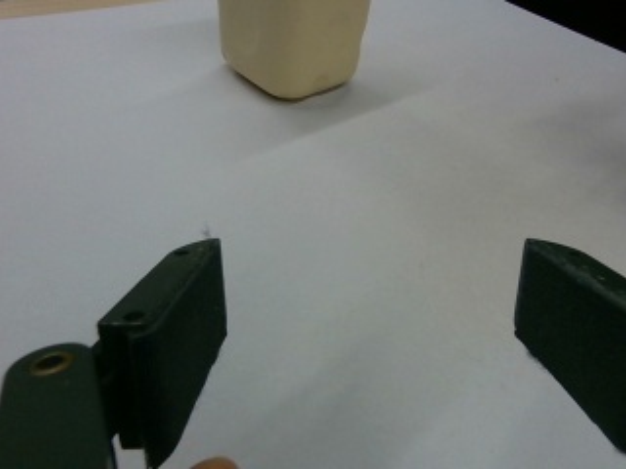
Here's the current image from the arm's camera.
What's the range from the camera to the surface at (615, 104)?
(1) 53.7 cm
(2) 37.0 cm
2
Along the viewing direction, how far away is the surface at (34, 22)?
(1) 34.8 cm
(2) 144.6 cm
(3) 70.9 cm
1
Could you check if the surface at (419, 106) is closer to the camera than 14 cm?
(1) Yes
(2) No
2
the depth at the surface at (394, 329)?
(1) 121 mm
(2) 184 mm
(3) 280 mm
2
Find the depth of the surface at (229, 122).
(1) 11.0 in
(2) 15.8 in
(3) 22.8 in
1
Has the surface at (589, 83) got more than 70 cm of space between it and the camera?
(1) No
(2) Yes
1
